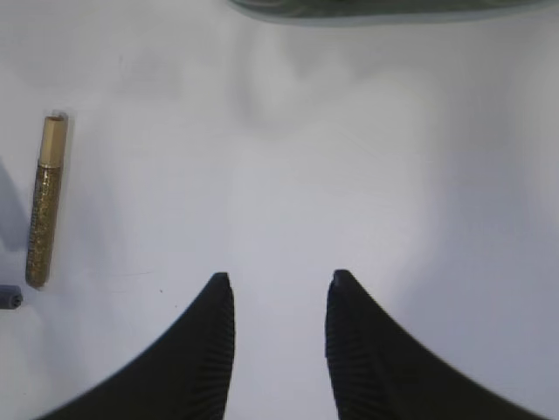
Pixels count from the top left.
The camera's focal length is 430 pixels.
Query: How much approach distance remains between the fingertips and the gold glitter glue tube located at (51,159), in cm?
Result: Looks like 17.8 cm.
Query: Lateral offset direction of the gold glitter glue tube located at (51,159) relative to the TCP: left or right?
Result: That's left.
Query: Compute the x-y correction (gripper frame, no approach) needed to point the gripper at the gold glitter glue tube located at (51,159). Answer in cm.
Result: Move 14.9 cm to the left and 2.6 cm down.
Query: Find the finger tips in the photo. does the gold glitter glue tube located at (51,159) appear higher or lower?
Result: In the photo, the gold glitter glue tube located at (51,159) appears higher than the finger tips.
